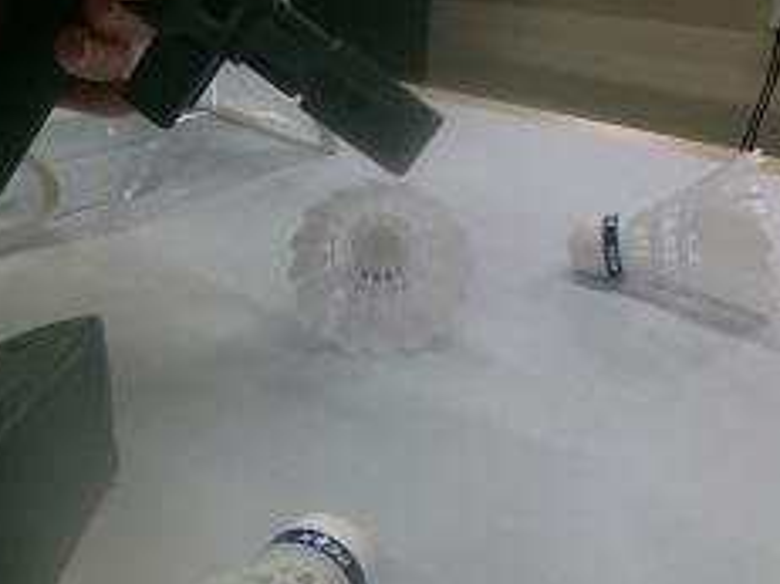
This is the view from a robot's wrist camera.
<question>Exceeds 10 centimetres in width: the white shuttlecock at (x=379, y=271)? (yes/no)</question>
<answer>no</answer>
